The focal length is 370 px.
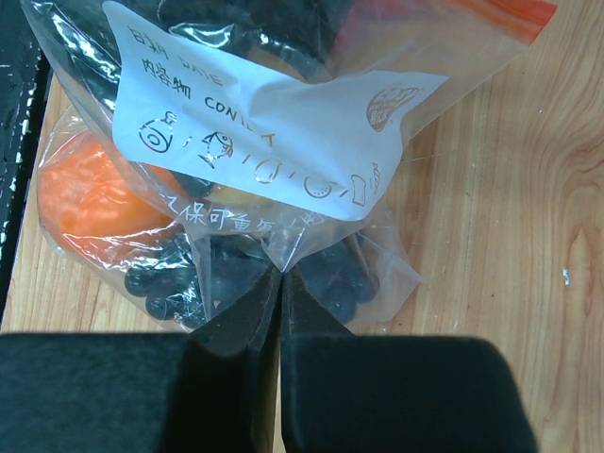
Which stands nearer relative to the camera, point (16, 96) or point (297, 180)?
point (297, 180)

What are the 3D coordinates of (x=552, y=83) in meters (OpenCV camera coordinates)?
(0.149, -0.083, 0.214)

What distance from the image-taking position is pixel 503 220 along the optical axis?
21.2cm

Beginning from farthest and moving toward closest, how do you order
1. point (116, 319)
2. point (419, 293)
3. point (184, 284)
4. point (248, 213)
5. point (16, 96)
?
point (16, 96) → point (116, 319) → point (419, 293) → point (184, 284) → point (248, 213)

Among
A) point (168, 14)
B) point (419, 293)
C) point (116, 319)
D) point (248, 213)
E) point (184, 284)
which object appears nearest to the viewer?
point (168, 14)

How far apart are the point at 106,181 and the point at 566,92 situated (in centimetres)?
26.6

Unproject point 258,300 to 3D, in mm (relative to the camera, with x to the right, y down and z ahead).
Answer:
(-11, 21, 102)

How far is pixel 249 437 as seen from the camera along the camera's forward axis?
64 mm

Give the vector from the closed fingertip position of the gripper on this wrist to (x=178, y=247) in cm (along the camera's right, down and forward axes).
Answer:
(-5.6, -0.7, 4.1)

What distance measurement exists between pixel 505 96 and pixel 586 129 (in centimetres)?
4.8

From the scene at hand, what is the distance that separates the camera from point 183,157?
4.41 inches

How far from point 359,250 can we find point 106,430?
0.194 metres

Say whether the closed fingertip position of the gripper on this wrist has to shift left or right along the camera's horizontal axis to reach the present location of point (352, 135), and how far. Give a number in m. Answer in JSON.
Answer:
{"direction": "right", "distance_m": 0.023}

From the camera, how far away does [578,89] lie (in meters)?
0.212

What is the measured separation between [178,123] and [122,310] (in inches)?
7.00

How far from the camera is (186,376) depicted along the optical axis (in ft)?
0.110

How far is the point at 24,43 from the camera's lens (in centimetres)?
27.1

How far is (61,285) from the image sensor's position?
0.822 ft

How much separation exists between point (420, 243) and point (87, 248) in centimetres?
18.8

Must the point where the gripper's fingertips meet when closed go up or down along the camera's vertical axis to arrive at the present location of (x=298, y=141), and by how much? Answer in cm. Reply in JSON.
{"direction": "up", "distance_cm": 4.4}

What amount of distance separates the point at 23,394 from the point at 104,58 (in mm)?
108

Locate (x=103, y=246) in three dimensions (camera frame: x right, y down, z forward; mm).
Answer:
(-106, 12, 197)

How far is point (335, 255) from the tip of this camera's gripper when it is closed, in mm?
67

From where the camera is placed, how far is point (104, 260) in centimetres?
19.9

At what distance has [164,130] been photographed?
4.39 inches

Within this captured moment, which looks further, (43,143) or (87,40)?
(43,143)

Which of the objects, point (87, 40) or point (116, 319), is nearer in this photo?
point (87, 40)
